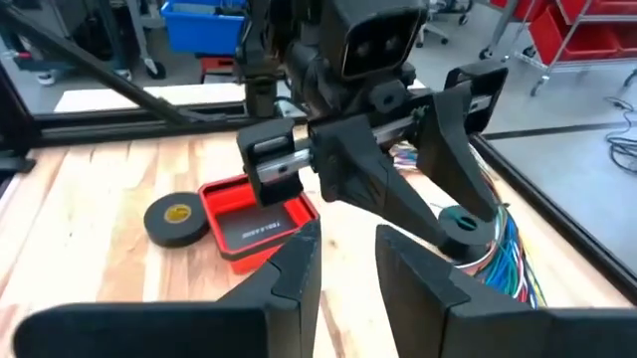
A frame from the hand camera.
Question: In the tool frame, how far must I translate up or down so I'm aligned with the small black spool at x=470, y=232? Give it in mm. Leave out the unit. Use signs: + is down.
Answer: 140

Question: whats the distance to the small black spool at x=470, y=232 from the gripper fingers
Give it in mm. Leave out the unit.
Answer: 332

